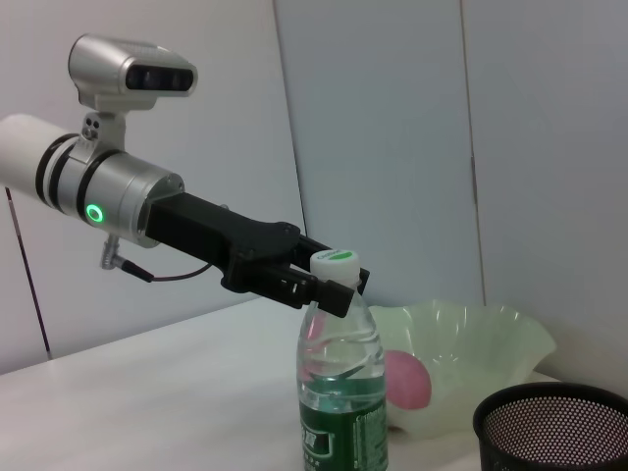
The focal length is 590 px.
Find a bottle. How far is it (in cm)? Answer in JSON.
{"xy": [341, 392], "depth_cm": 38.4}
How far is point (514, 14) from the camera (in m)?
0.513
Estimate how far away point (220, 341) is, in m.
0.768
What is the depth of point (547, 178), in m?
0.526
